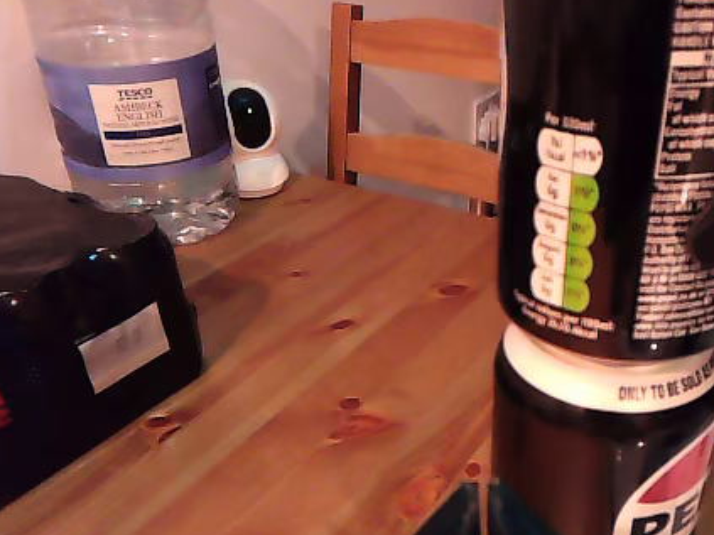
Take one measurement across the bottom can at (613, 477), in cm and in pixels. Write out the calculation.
True span ≈ 5.8 cm
Edge pixels: (494, 463), (702, 489)
Apparent span = √((702 - 494)² + (489 - 463)²) = 210 px
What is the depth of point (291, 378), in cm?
56.5
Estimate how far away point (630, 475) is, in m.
0.196
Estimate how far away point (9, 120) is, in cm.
68.1
